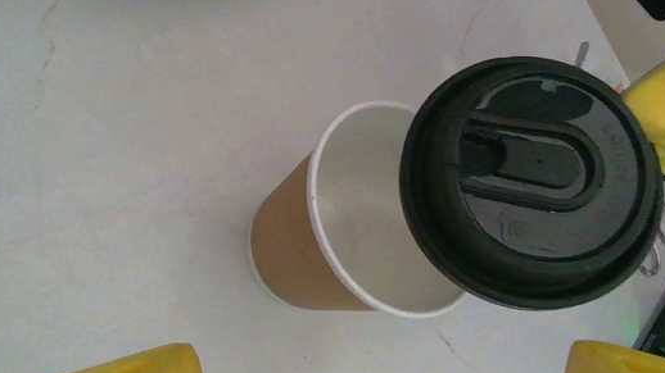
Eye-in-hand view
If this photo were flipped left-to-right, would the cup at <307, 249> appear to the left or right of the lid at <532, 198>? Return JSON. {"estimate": "right"}
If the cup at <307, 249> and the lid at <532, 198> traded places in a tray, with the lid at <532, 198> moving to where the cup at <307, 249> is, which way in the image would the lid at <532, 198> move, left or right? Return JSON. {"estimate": "left"}
